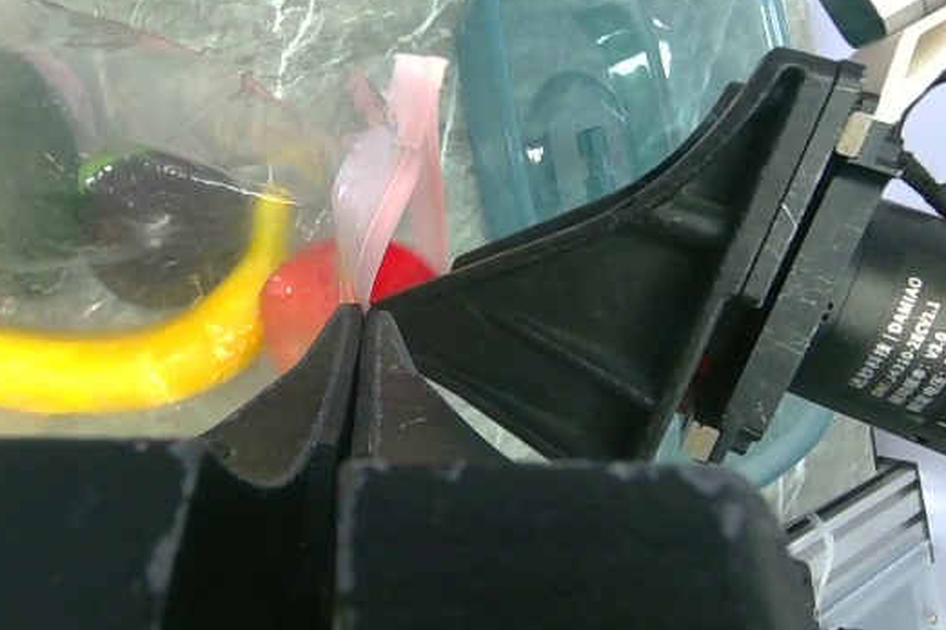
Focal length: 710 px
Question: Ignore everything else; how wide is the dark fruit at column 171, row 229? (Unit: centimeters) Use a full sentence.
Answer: The dark fruit at column 171, row 229 is approximately 7 cm in width.

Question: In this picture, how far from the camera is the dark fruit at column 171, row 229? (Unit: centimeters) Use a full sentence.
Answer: Looking through the camera, the dark fruit at column 171, row 229 is about 29 cm away.

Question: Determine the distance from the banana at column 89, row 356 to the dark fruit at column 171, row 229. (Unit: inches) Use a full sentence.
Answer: The real-world distance between the banana at column 89, row 356 and the dark fruit at column 171, row 229 is approximately 2 in.

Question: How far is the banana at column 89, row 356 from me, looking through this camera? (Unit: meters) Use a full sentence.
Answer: From where the picture was taken, the banana at column 89, row 356 is about 0.27 m away.

